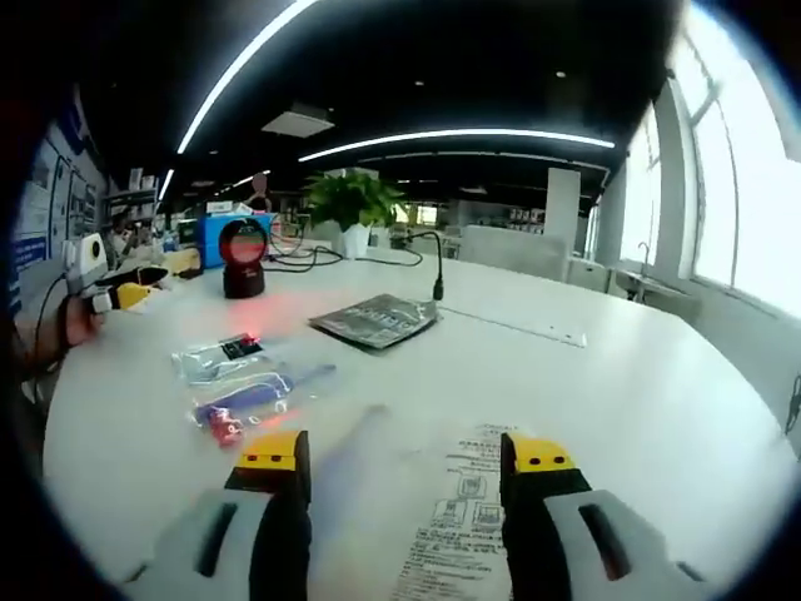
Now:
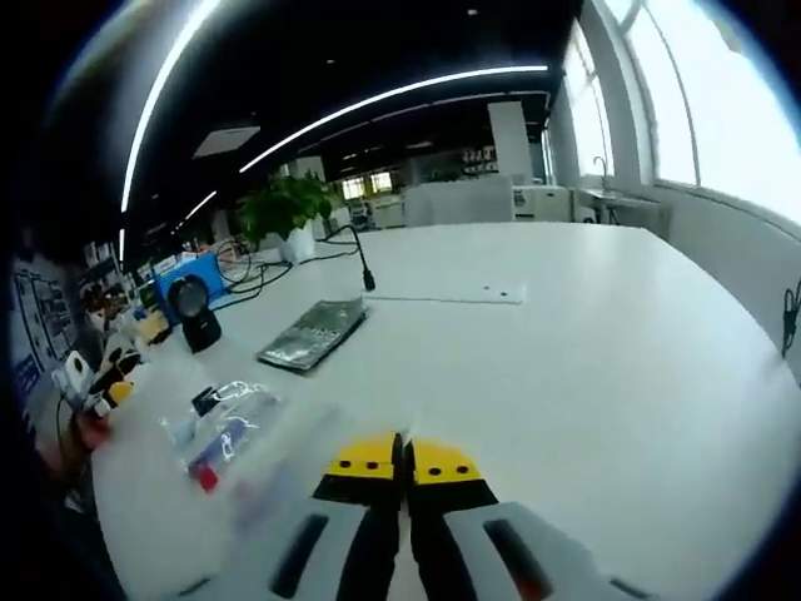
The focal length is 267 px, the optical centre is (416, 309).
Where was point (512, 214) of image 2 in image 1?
[562, 276]
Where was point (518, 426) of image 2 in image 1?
[603, 439]
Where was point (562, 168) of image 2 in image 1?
[603, 247]
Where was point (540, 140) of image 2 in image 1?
[587, 216]
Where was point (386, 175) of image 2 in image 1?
[433, 210]
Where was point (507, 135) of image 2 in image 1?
[559, 203]
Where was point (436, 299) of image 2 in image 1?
[506, 325]
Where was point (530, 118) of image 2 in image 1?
[584, 191]
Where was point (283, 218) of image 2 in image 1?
[351, 209]
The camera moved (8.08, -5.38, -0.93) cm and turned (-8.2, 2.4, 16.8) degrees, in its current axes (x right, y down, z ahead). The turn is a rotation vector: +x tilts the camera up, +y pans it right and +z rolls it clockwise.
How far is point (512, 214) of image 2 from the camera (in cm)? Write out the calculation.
In image 1: (562, 276)
Lens distortion: too large to triangulate
Estimated depth ≈ 87.4 cm
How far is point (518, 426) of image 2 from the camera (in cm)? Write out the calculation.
In image 1: (603, 439)
Lens distortion: too large to triangulate
Estimated depth ≈ 17.4 cm
